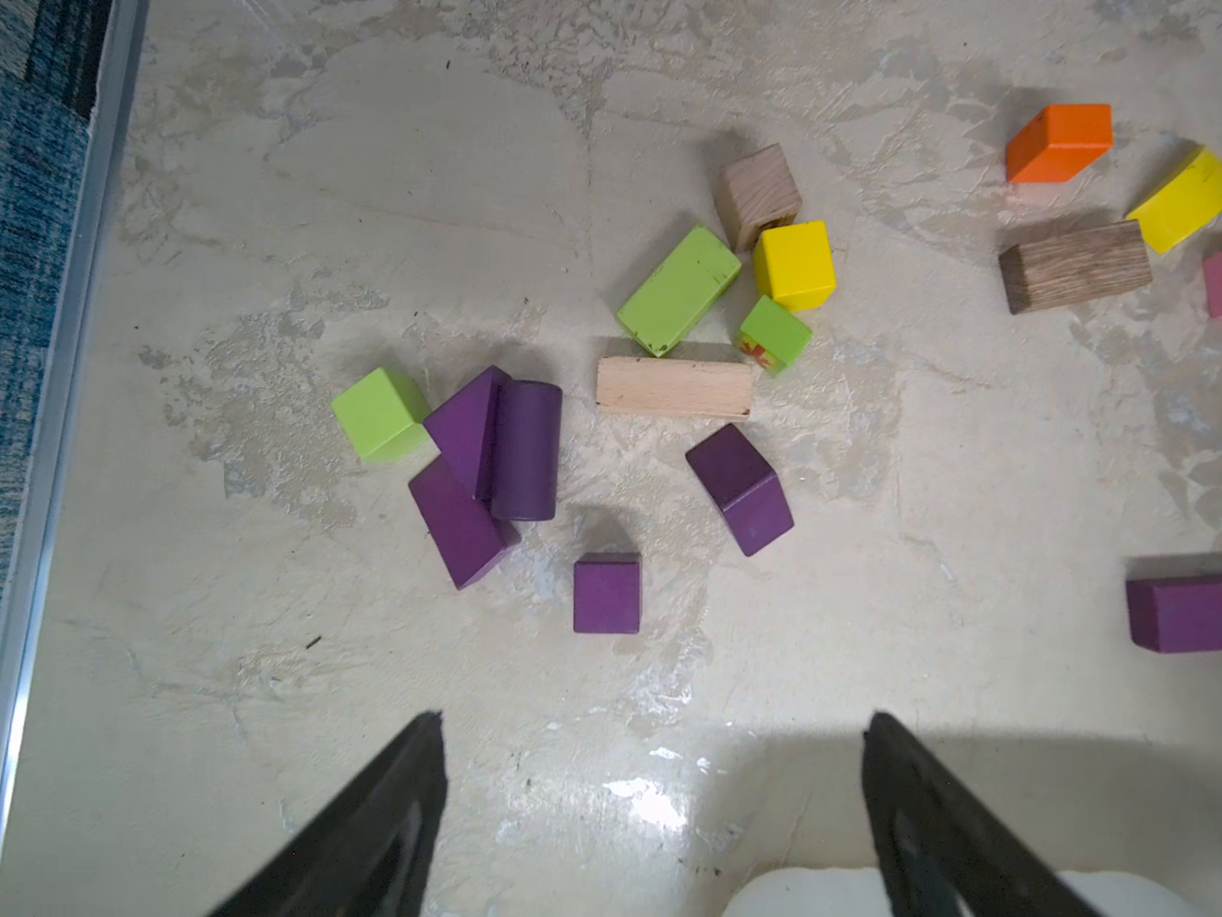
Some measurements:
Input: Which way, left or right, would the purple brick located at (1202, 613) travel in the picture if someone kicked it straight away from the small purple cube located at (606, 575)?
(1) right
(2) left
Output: 1
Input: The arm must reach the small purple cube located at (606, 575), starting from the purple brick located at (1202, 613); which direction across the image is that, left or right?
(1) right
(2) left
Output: 2
